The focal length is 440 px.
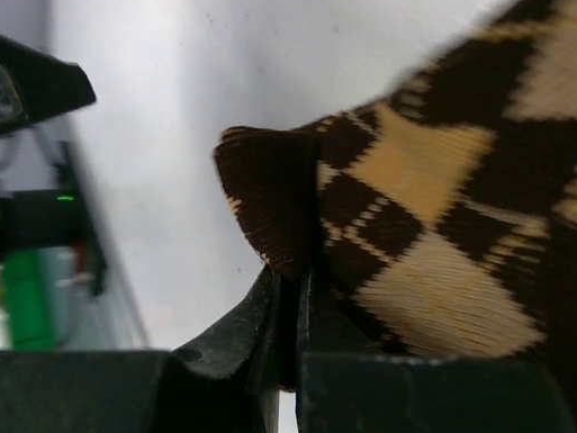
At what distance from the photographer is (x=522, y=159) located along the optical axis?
3.48 inches

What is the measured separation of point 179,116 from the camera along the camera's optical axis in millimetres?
244

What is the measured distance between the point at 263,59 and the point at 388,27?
6.4cm

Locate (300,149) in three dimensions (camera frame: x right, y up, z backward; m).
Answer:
(0.004, 0.020, -0.134)

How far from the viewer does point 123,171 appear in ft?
1.088

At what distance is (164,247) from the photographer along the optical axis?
278mm

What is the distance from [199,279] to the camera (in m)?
0.242

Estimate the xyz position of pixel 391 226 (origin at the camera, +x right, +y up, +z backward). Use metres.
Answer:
(0.028, -0.003, -0.116)

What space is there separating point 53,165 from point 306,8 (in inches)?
17.25

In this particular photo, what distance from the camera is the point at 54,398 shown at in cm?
3.3

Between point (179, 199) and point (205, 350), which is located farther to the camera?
point (179, 199)

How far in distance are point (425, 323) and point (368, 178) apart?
0.042m

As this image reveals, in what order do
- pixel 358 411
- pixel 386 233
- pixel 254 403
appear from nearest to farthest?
pixel 358 411, pixel 254 403, pixel 386 233

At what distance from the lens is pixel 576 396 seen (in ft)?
0.273

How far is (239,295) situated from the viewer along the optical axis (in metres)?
0.208

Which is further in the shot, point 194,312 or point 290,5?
point 194,312

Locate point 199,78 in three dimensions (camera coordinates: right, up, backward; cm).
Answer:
(-4.4, 6.9, -22.1)

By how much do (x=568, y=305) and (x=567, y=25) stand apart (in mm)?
54

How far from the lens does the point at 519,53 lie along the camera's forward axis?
0.089 metres

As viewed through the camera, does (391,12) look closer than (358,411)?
No

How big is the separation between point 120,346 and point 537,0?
379 mm

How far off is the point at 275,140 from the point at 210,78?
3.80 inches

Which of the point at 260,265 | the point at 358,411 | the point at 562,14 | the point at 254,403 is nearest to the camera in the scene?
the point at 358,411
